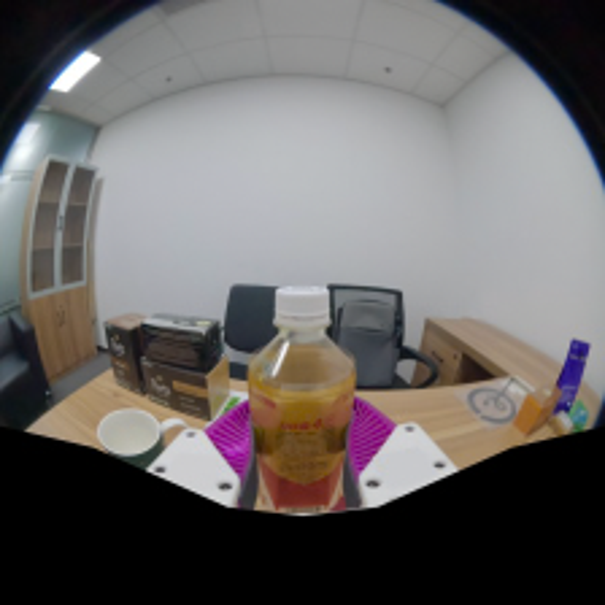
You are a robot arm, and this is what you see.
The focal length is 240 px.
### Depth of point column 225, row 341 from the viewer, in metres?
1.317m

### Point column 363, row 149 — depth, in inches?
52.4in

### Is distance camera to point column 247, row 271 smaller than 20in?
no

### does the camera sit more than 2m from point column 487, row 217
no

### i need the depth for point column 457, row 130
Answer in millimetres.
1153mm

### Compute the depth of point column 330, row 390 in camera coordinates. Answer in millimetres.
94mm

